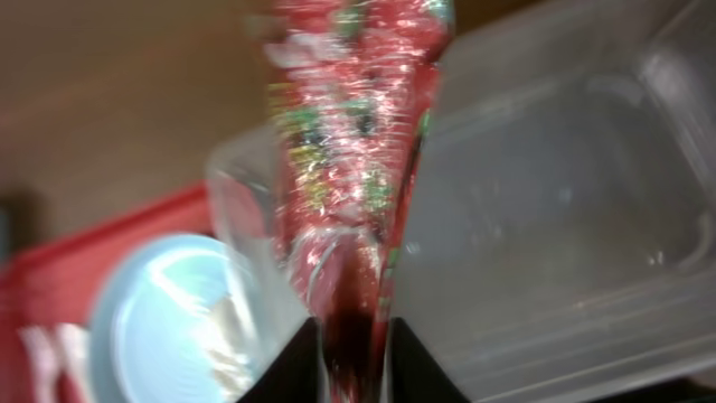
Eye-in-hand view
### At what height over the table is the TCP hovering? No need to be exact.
about 20 cm

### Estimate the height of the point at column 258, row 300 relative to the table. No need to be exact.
about 9 cm

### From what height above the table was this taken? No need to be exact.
about 29 cm

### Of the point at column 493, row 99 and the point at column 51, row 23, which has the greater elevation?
the point at column 51, row 23

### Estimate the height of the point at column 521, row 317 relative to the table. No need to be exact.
about 0 cm

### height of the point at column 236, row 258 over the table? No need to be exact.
about 10 cm

